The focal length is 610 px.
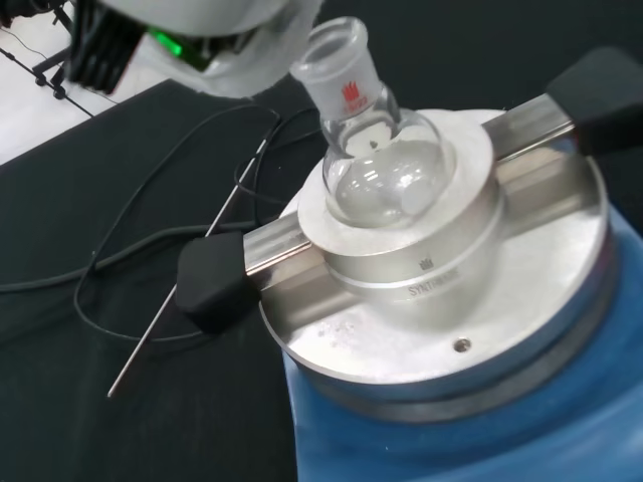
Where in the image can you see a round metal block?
(443, 271)

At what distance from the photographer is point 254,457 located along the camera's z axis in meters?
0.32

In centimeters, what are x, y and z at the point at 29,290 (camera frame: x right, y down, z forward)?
(-24.0, 4.0, 50.5)

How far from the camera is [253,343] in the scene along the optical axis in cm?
36.9

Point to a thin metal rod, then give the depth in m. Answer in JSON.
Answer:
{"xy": [157, 318], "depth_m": 0.418}

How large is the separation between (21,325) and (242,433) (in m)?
0.24

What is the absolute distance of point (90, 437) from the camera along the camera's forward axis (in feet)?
1.22

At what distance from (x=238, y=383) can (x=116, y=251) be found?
0.20m

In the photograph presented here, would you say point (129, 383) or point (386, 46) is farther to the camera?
point (386, 46)

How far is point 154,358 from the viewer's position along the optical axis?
1.291ft

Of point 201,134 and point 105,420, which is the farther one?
point 201,134

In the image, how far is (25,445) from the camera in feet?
1.27

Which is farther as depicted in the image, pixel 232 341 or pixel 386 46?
pixel 386 46

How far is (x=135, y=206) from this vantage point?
20.98 inches

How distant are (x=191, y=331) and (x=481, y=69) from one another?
0.29m

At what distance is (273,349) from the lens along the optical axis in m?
0.36

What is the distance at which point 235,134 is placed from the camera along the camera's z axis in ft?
1.80

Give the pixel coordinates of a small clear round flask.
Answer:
(381, 161)

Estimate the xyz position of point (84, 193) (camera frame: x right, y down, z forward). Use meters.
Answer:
(-0.226, -0.046, 0.584)

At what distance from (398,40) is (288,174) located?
0.577ft
